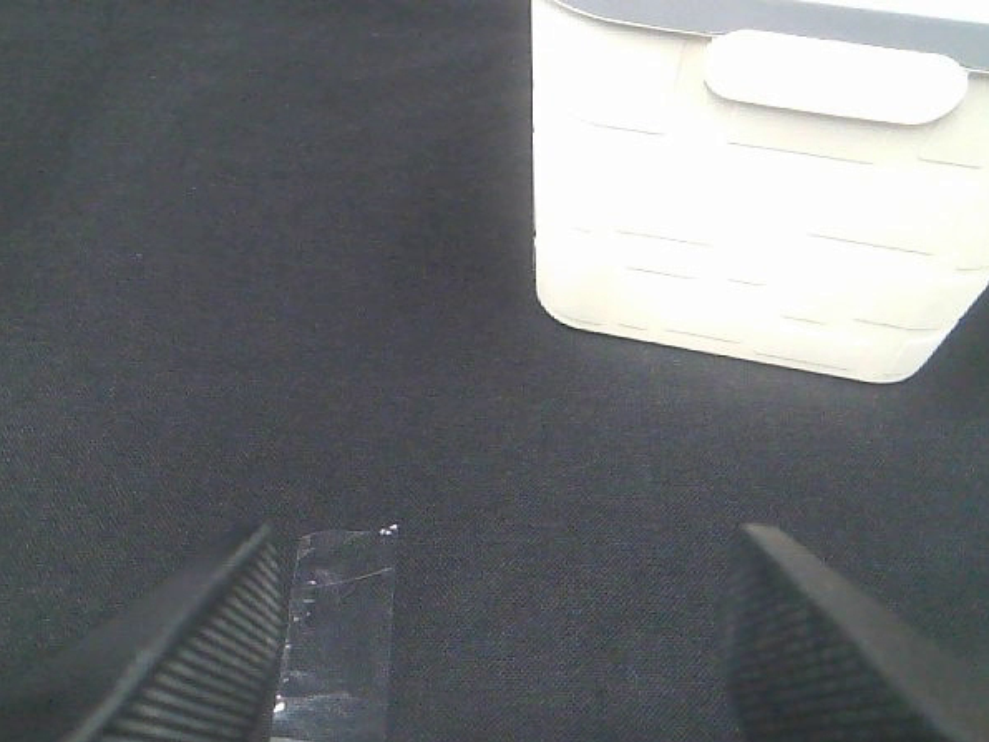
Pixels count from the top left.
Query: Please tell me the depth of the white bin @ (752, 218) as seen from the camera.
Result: About 35.6 cm from the camera.
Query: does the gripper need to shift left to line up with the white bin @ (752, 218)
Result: Nope.
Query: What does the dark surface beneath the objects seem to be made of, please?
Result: Woven fabric
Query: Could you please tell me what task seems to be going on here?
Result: The open gripper seems to be reaching for the clear plastic strip, perhaps to pick it up.
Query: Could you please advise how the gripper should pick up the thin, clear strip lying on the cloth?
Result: Gently pinch a raised edge
